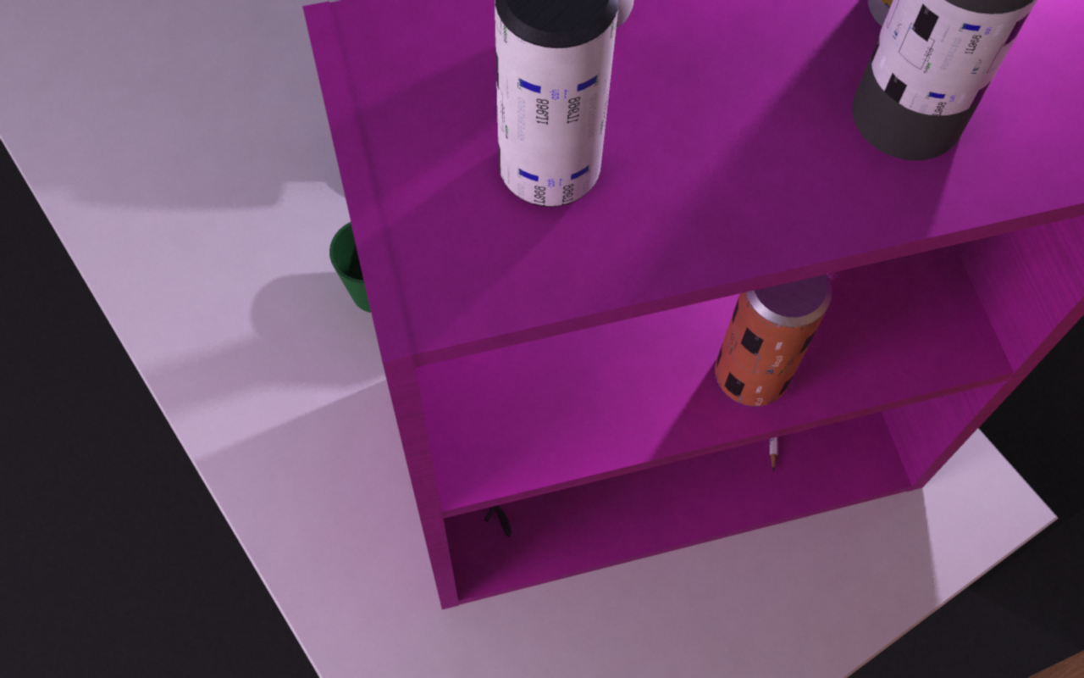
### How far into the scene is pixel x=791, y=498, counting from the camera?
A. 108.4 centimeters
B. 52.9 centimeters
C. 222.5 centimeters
A.

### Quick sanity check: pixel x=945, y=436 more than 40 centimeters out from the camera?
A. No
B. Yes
B.

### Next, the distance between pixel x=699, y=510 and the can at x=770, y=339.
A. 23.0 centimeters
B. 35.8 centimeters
B.

